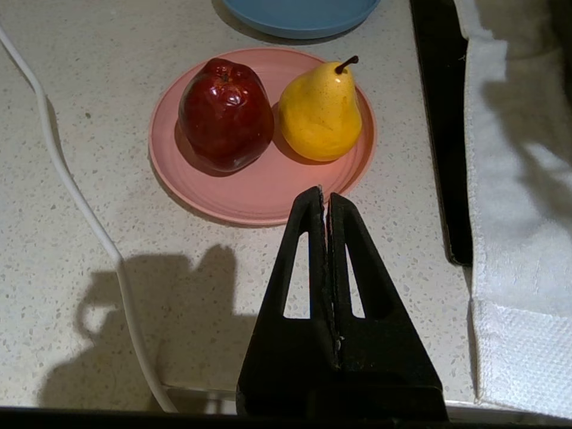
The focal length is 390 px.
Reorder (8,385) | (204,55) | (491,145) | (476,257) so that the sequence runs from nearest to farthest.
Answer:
1. (8,385)
2. (476,257)
3. (491,145)
4. (204,55)

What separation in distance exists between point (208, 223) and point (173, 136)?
0.296 feet

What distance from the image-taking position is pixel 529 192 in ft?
1.105

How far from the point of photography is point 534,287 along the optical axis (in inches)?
11.61

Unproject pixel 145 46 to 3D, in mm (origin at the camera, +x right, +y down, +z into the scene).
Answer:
(-151, -180, 417)

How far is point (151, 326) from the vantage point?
275mm

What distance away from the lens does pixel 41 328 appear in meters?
0.270

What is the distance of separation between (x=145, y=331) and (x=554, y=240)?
1.063 ft

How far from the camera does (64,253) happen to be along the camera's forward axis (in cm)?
29.8

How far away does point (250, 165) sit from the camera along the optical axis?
33.9 cm

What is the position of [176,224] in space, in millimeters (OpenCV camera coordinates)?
(-89, 9, 315)

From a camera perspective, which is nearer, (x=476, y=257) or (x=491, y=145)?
(x=476, y=257)

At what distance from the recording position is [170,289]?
288mm

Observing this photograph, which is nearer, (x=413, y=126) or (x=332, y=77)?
(x=332, y=77)

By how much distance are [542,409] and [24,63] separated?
1.770ft

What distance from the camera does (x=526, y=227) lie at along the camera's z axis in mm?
318

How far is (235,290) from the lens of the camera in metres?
0.291

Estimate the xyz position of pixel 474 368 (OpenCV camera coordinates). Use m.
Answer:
(0.133, 0.109, 0.272)

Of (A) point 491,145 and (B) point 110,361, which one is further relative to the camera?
(A) point 491,145

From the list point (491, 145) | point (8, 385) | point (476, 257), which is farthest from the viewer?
point (491, 145)

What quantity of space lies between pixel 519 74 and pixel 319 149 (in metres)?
0.248

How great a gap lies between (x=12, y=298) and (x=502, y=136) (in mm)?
435
